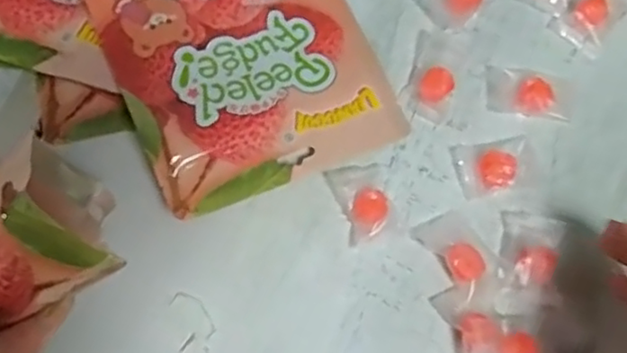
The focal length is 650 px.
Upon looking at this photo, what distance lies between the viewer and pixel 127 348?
365 millimetres

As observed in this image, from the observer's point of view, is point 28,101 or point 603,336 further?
point 28,101

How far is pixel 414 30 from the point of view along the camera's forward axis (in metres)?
0.426

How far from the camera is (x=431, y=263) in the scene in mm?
381

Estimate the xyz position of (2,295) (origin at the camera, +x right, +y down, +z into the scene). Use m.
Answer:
(-0.134, 0.051, 0.278)

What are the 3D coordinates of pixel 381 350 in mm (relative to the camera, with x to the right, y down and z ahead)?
(39, 99, 367)

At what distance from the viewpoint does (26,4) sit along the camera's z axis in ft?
1.294

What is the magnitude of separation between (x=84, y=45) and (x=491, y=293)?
0.935ft

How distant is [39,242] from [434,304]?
0.708 feet

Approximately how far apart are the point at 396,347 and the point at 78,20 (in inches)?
10.72

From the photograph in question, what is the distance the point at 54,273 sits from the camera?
287 mm

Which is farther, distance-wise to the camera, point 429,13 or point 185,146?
point 429,13

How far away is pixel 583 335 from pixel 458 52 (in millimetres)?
185

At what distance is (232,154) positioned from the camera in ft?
1.230

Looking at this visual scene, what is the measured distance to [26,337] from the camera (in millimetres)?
300

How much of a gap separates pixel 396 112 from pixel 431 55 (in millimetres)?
44

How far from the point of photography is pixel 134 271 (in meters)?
0.377

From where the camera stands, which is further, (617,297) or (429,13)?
(429,13)

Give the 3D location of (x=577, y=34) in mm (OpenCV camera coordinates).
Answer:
(173, -93, 424)

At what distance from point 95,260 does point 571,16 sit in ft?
1.078

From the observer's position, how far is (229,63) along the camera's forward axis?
39.7 centimetres
